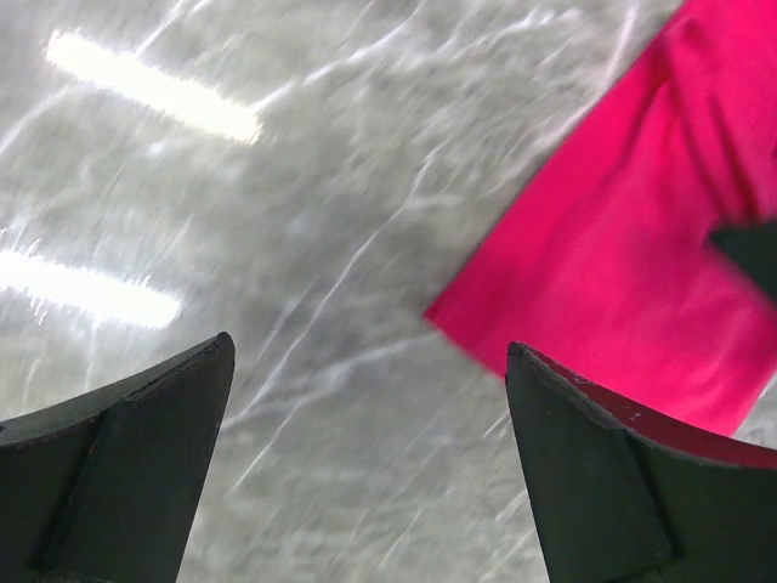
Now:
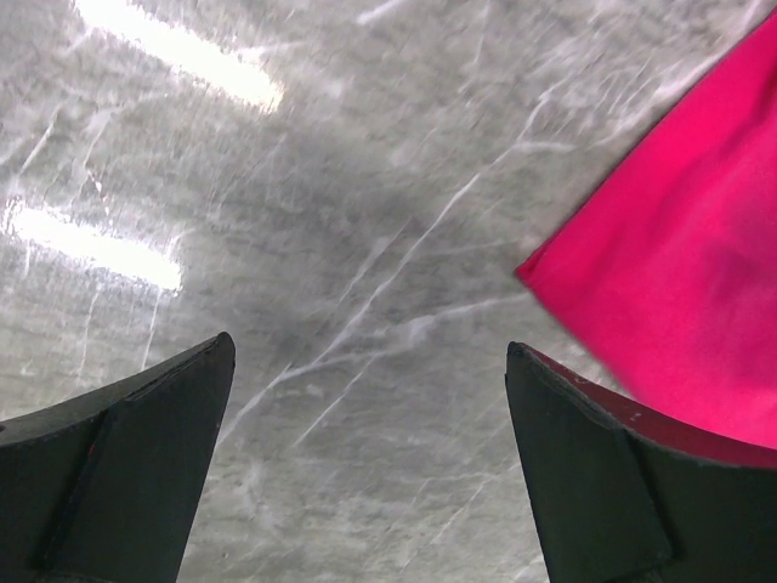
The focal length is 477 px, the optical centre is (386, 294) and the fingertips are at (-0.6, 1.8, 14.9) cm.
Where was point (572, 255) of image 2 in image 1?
[472, 295]
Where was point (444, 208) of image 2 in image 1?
[348, 265]
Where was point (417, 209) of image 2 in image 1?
[321, 268]
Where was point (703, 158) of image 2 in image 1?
[581, 199]
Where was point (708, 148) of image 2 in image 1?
[588, 188]
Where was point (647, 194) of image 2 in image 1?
[536, 234]
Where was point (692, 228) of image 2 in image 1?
[577, 263]
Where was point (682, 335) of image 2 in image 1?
[585, 360]
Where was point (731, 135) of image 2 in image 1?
[603, 177]
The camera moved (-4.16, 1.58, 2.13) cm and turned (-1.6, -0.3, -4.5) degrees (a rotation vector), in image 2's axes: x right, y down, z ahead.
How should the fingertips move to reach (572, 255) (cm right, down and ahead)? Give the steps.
Match in image 1: (472, 295)
Lens distortion: small
Corrected for the turn = (472, 295) rotated by (1.6, 0.3, 4.5) degrees = (475, 289)
Shift in x = 475 − 572 = -97 px
Pixels from centre = 475 − 386 = 89 px
Depth = (focal length × move right − pixels from centre × move ahead) / shift = (477 × (-4.16) − 89 × 2.13) / (-97) = (-1984.32 − 189.57) / (-97) = -2173.89 / (-97) = 22.4 cm
Right of the camera = (x − centre x) × depth / focal length = (572 − 386) × 22.4 / 477 = 8.7 cm
Down from the camera = (y − centre y) × depth / focal length = (255 − 294) × 22.4 / 477 = -1.8 cm
Offset = (right, down, depth) − fingertips = (8.7, -1.8, 22.4) − (-0.6, 1.8, 14.9) = (9.3, -3.6, 7.5) cm
Would the fingertips close on that exact spot? no
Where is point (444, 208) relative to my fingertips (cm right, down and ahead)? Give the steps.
Match in image 1: (348, 265)
Lens distortion: small
Corrected for the turn = (348, 265) rotated by (1.6, 0.3, 4.5) degrees = (353, 249)
Shift in x = 353 − 444 = -91 px
Pixels from centre = 353 − 386 = -33 px
Depth = (focal length × move right − pixels from centre × move ahead) / shift = (477 × (-4.16) − (-33) × 2.13) / (-91) = (-1984.32 − (-70.29)) / (-91) = -1914.03 / (-91) = 21.0 cm
Right of the camera = (x − centre x) × depth / focal length = (444 − 386) × 21.0 / 477 = 2.6 cm
Down from the camera = (y − centre y) × depth / focal length = (208 − 294) × 21.0 / 477 = -3.8 cm
Offset = (right, down, depth) − fingertips = (2.6, -3.8, 21.0) − (-0.6, 1.8, 14.9) = (3.2, -5.6, 6.1) cm
Would the fingertips close on that exact spot? no
